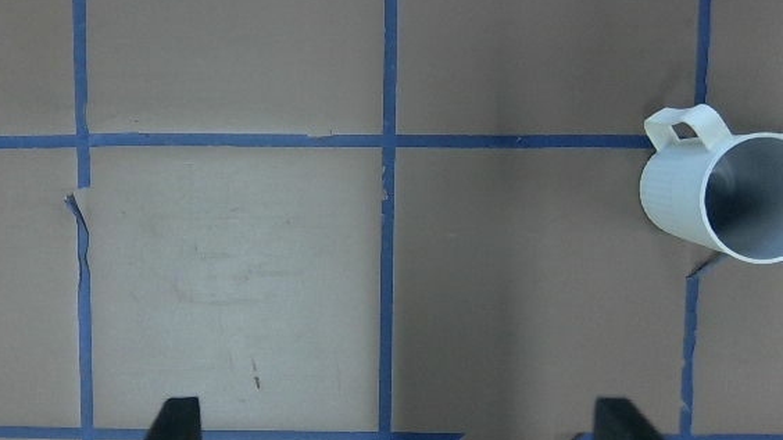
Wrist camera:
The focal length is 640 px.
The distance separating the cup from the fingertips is 350 millimetres.
